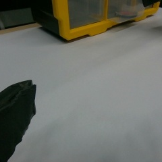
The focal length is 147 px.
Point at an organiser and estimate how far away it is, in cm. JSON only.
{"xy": [85, 32], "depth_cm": 33.8}
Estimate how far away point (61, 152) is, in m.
0.136
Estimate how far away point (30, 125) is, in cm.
15.8
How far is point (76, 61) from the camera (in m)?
0.263
